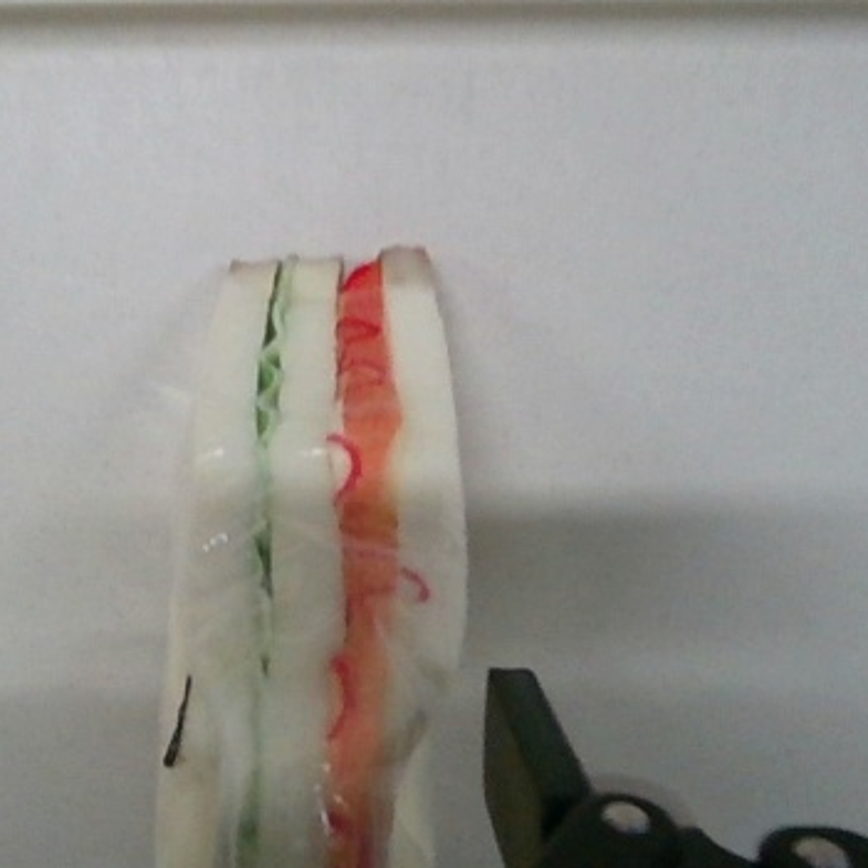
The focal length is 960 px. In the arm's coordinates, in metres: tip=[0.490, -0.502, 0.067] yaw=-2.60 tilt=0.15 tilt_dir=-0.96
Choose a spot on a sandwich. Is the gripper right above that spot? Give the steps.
Sandwich: pixel (317, 594)
Where the gripper would land: (239, 690)
Offset right in the picture ≈ 0.013 m
Offset up in the picture ≈ 0.017 m
Picture right, in the arm's axes = (cos(yaw), sin(yaw)) = (cos(-2.60), sin(-2.60)) = (-0.857, -0.516)
Picture up, in the arm's axes = (-sin(yaw), cos(yaw)) = (0.516, -0.857)
Move = offset right · picture right + offset up · picture up = 0.013 · (-0.857, -0.516) + 0.017 · (0.516, -0.857) = (-0.002, -0.021) m
New position = tip + move = (0.490, -0.502) + (-0.002, -0.021) = (0.488, -0.523) m
Length of the move = √((-0.002)² + (-0.021)²) = 0.021 m
Lined up (within 0.02 m)? 0.021 ≥ 0.02, so no
